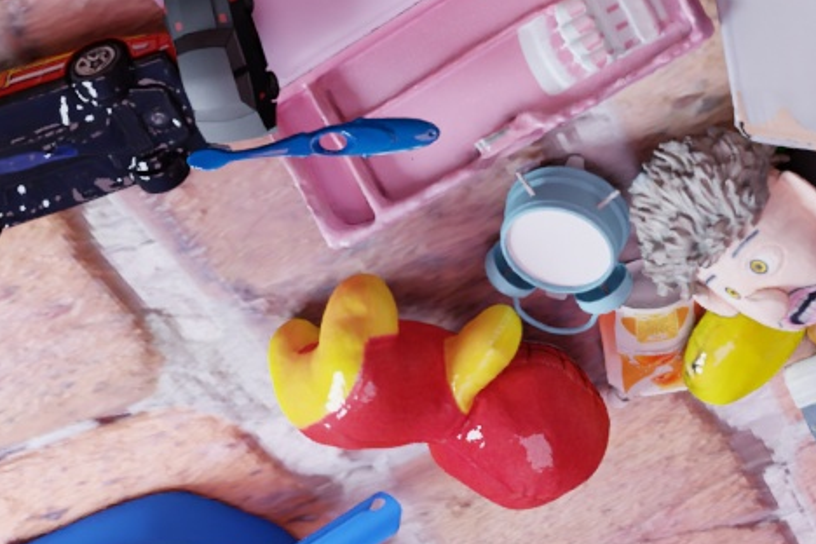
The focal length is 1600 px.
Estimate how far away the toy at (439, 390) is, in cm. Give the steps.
Edges: (274, 332), (607, 446)
True span ≈ 21.3 cm
Span in the image = sqrt((607 - 274)^2 + (446 - 332)^2) = 352 px
Depth = focal length * true span / span in the image = 1600 * 21.3 / 352 = 96.8 cm
